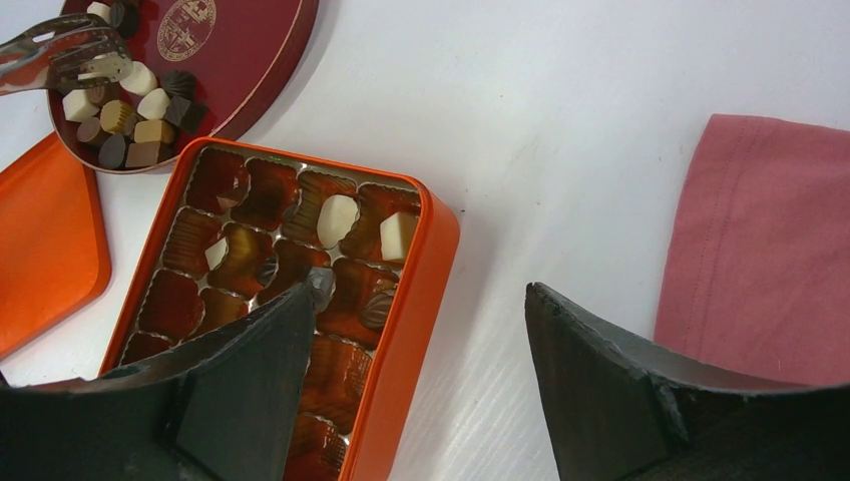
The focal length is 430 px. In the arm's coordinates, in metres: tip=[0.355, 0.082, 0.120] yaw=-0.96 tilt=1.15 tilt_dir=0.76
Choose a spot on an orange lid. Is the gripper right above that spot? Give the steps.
Orange lid: pixel (54, 250)
Going straight down, the gripper lands at: (482, 313)
Error right in the image ≈ -0.393 m
Error up in the image ≈ 0.068 m
Image right, in the arm's axes = (cos(yaw), sin(yaw)) = (cos(-0.96), sin(-0.96)) = (0.574, -0.819)
Image up, in the arm's axes = (-sin(yaw), cos(yaw)) = (0.819, 0.574)
Move = error right * image right + error up * image up = -0.393 * (0.574, -0.819) + 0.068 * (0.819, 0.574) = (-0.170, 0.361) m
Target = tip + move = (0.355, 0.082) + (-0.170, 0.361) = (0.185, 0.443) m
Length of the move = sqrt((-0.170)^2 + 0.361^2) = 0.399 m
Lined up (within 0.02 m)? 0.399 >= 0.02, so no
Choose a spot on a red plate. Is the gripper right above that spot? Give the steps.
Red plate: pixel (235, 40)
Going straight down, the gripper lands at: (482, 313)
Error right in the image ≈ -0.203 m
Error up in the image ≈ 0.235 m
Image right, in the arm's axes = (cos(yaw), sin(yaw)) = (cos(-0.96), sin(-0.96)) = (0.574, -0.819)
Image up, in the arm's axes = (-sin(yaw), cos(yaw)) = (0.819, 0.574)
Move = error right * image right + error up * image up = -0.203 * (0.574, -0.819) + 0.235 * (0.819, 0.574) = (0.076, 0.301) m
Target = tip + move = (0.355, 0.082) + (0.076, 0.301) = (0.431, 0.383) m
Length of the move = sqrt(0.076^2 + 0.301^2) = 0.310 m
Lined up (within 0.02 m)? 0.310 >= 0.02, so no
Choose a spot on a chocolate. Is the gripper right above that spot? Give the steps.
Chocolate: pixel (113, 149)
Going straight down, the gripper lands at: (482, 313)
Error right in the image ≈ -0.309 m
Error up in the image ≈ 0.146 m
Image right, in the arm's axes = (cos(yaw), sin(yaw)) = (cos(-0.96), sin(-0.96)) = (0.574, -0.819)
Image up, in the arm's axes = (-sin(yaw), cos(yaw)) = (0.819, 0.574)
Move = error right * image right + error up * image up = -0.309 * (0.574, -0.819) + 0.146 * (0.819, 0.574) = (-0.058, 0.337) m
Target = tip + move = (0.355, 0.082) + (-0.058, 0.337) = (0.297, 0.419) m
Length of the move = sqrt((-0.058)^2 + 0.337^2) = 0.342 m
Lined up (within 0.02 m)? 0.342 >= 0.02, so no
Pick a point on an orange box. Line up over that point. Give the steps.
Orange box: pixel (210, 172)
Going straight down, the gripper lands at: (482, 313)
Error right in the image ≈ -0.171 m
Error up in the image ≈ 0.094 m
Image right, in the arm's axes = (cos(yaw), sin(yaw)) = (cos(-0.96), sin(-0.96)) = (0.574, -0.819)
Image up, in the arm's axes = (-sin(yaw), cos(yaw)) = (0.819, 0.574)
Move = error right * image right + error up * image up = -0.171 * (0.574, -0.819) + 0.094 * (0.819, 0.574) = (-0.021, 0.194) m
Target = tip + move = (0.355, 0.082) + (-0.021, 0.194) = (0.334, 0.276) m
Length of the move = sqrt((-0.021)^2 + 0.194^2) = 0.195 m
Lined up before the move (within 0.02 m)? 0.195 >= 0.02, so no
